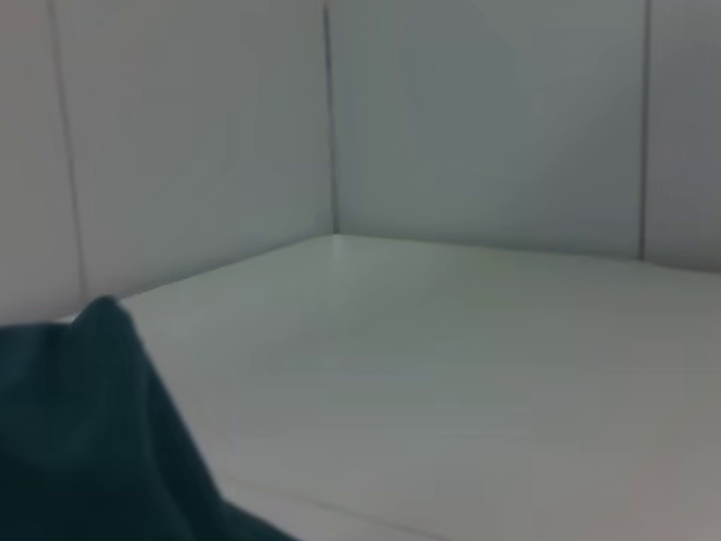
**Question:** What's the depth to the spot at (259, 19) (cm)? A rough figure will do. Reply in plain English.
**Answer:** The spot at (259, 19) sits about 103 cm away.

**Question:** Can you tell me whether the spot at (630, 49) or the spot at (294, 480) is closer to the camera? Reply in plain English.
**Answer:** The nearer one is the spot at (294, 480).

**Question:** Along the viewing direction, how far away is the spot at (259, 107) (cm)? A rough figure will do. Reply in plain English.
**Answer:** Depth: 105 cm.

**Question:** Need depth of the spot at (394, 209) from the camera. Report lengths in cm. A rough figure will do. Reply in plain English.
**Answer:** 112 cm or so.

**Question:** I'd like the distance from the camera to the spot at (572, 55). Report lengths in cm. A rough figure will do. Reply in plain English.
**Answer:** It's 96 cm away.

**Question:** Report the depth value at the spot at (249, 198). Report lengths in cm. A rough figure will do. Reply in plain English.
**Answer:** Depth: 106 cm.

**Question:** How long would a straight line from the spot at (630, 49) to the spot at (259, 107) be (cm)? A rough figure will do. Reply in plain English.
**Answer:** About 41 cm apart.

